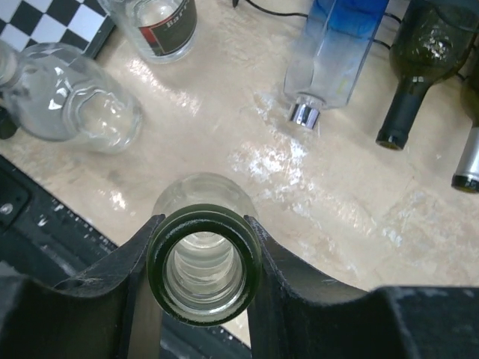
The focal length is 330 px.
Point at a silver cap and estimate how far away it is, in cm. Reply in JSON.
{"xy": [304, 116], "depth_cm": 34.8}
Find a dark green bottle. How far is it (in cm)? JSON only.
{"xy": [432, 45], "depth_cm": 33.3}
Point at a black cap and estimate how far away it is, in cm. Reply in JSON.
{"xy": [462, 183], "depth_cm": 34.7}
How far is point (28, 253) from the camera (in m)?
0.432
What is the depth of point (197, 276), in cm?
11.6
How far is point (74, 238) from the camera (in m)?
0.431
